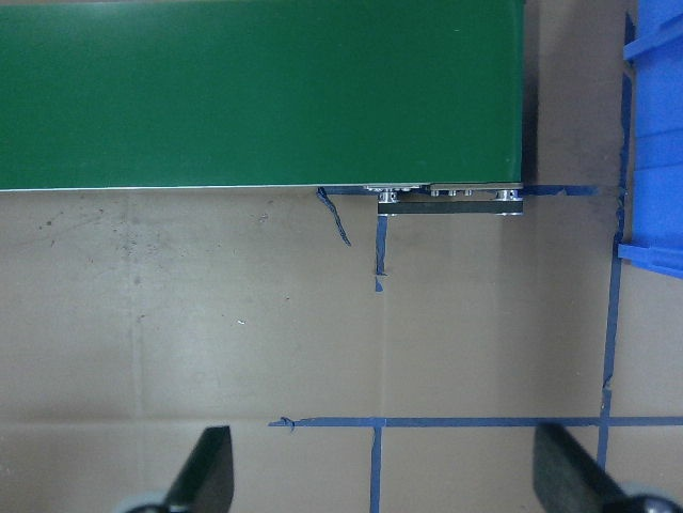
Prompt: Tell me whether the spot at pixel 33,292 is closer to the camera than the spot at pixel 57,80.
[A] No
[B] Yes
Response: A

Prompt: Distance of the spot at pixel 57,80 relative to the spot at pixel 151,154?
[A] 4.2 centimetres
[B] 15.1 centimetres
[C] 9.9 centimetres
[D] 6.4 centimetres
Response: C

Prompt: Please report the distance between the lens and the spot at pixel 151,154.
[A] 62.5 centimetres
[B] 41.6 centimetres
[C] 93.8 centimetres
Response: B

Prompt: What's the camera depth reading for the spot at pixel 323,346?
[A] 24.6 centimetres
[B] 50.9 centimetres
Response: B

Prompt: Find the depth of the spot at pixel 381,233.
[A] 49.6 centimetres
[B] 31.4 centimetres
Response: A

Prompt: If you measured straight from the spot at pixel 365,90 to the spot at pixel 538,436 with a ruler, what would you get?
[A] 33.3 centimetres
[B] 69.4 centimetres
Response: A

Prompt: Between the spot at pixel 538,436 and the spot at pixel 365,90, how much farther out is the latter?
[A] 5.8 centimetres
[B] 16.2 centimetres
[C] 9.7 centimetres
[D] 27.1 centimetres
Response: D

Prompt: Find the distance between the spot at pixel 33,292 and the spot at pixel 323,346.
[A] 51.2 centimetres
[B] 29.9 centimetres
Response: B

